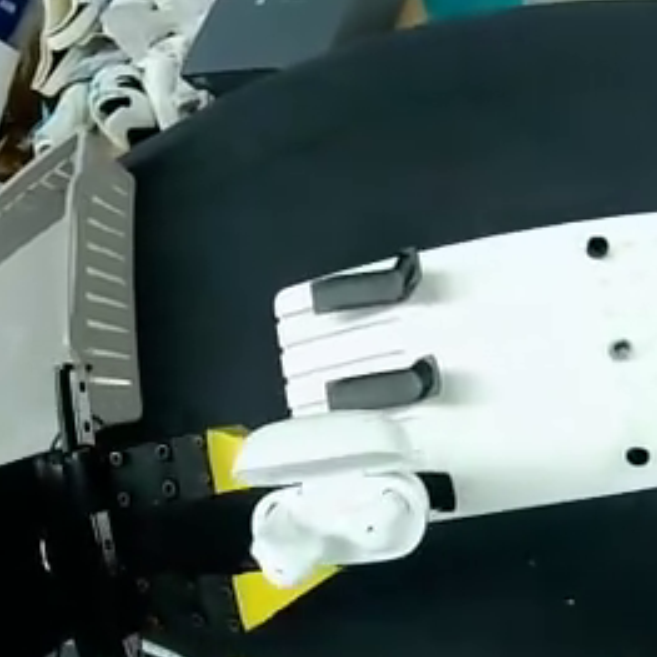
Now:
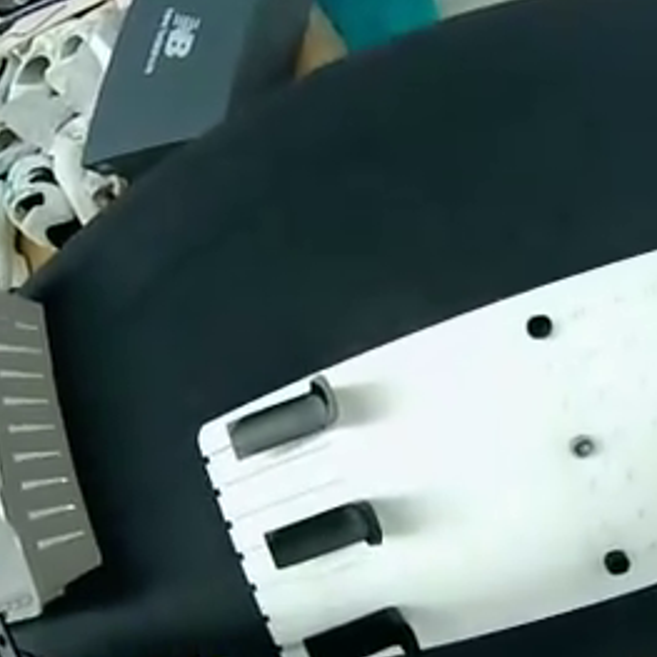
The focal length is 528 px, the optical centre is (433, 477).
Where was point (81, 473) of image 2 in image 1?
[141, 328]
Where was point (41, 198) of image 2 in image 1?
[127, 101]
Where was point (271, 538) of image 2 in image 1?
[332, 386]
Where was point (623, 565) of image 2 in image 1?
[643, 459]
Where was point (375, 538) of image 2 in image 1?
[431, 392]
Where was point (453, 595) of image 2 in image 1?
[489, 463]
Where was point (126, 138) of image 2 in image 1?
[228, 57]
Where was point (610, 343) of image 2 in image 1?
[653, 271]
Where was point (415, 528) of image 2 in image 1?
[466, 398]
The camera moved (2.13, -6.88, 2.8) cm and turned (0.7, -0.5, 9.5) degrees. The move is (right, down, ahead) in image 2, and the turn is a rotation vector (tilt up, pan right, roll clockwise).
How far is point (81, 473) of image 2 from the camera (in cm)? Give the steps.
Same point in image 1: (141, 328)
Lens distortion: too large to triangulate
Depth ≈ 32.5 cm
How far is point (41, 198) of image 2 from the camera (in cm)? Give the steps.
Same point in image 1: (127, 101)
Lens distortion: too large to triangulate
Depth ≈ 49.7 cm
